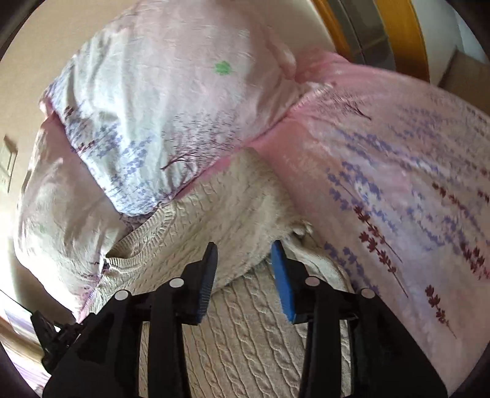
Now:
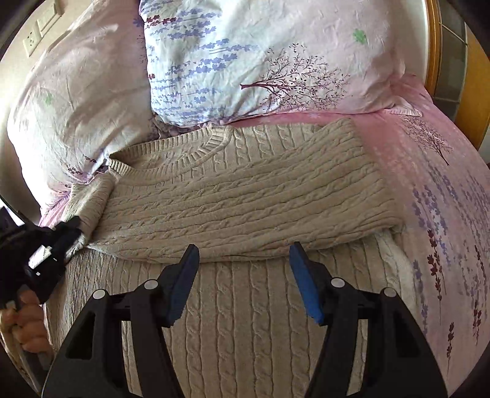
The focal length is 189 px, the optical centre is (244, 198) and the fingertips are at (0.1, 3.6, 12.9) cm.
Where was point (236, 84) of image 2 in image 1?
[158, 170]
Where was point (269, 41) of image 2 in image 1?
[159, 125]
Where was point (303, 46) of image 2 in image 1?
[184, 112]
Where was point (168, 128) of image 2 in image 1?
[137, 218]
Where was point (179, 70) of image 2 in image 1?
[118, 178]
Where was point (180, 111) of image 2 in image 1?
[135, 205]
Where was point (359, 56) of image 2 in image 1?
[230, 87]
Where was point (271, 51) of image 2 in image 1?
[164, 133]
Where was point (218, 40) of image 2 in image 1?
[128, 144]
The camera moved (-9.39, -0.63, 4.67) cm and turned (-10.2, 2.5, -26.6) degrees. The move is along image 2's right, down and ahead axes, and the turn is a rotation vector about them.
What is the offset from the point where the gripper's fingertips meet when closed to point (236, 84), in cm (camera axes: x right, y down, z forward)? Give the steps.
In image 1: (158, 170)
Lens distortion: too large to triangulate
Depth by eye ≈ 21.0 cm
Right of the camera ≈ -1.0 cm
Down from the camera ≈ -14.6 cm
From the fingertips = (right, down, depth) − fingertips = (-1.0, -14.6, 21.0) − (0.1, 3.6, 12.9) = (-1.1, -18.2, 8.1) cm
Between the fingers? no
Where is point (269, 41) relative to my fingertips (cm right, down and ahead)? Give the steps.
In image 1: (159, 125)
Lens distortion: too large to triangulate
Depth by eye ≈ 16.5 cm
Right of the camera ≈ 3.0 cm
Down from the camera ≈ -18.7 cm
From the fingertips = (right, down, depth) − fingertips = (3.0, -18.7, 16.5) − (0.1, 3.6, 12.9) = (2.9, -22.3, 3.6) cm
Between the fingers? no
